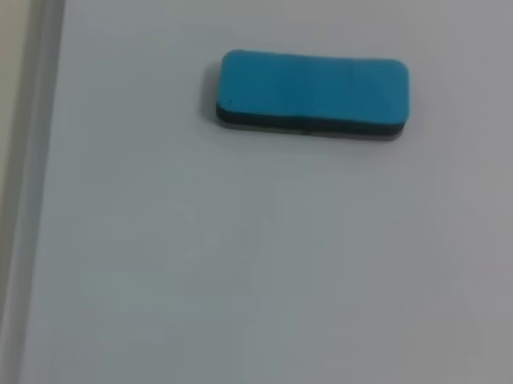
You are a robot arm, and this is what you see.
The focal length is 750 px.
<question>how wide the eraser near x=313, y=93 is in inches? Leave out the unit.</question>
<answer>1.7</answer>
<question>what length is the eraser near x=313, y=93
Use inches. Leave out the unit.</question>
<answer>4.0</answer>
